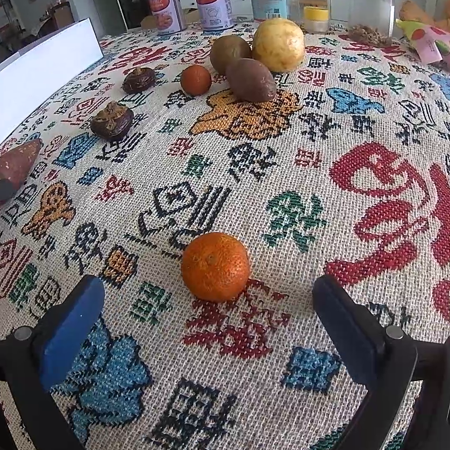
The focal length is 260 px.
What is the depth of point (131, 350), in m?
0.109
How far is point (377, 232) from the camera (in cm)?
12.4
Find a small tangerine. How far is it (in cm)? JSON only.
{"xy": [195, 79], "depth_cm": 23.4}
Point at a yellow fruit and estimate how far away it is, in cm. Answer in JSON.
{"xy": [278, 44], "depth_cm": 21.5}
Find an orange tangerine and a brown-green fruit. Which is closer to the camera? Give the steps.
Orange tangerine: at (215, 266), depth ≈ 10.7 cm
Brown-green fruit: at (230, 53), depth ≈ 24.5 cm
Comparison: 10.7 < 24.5
Answer: orange tangerine
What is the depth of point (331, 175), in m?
0.156
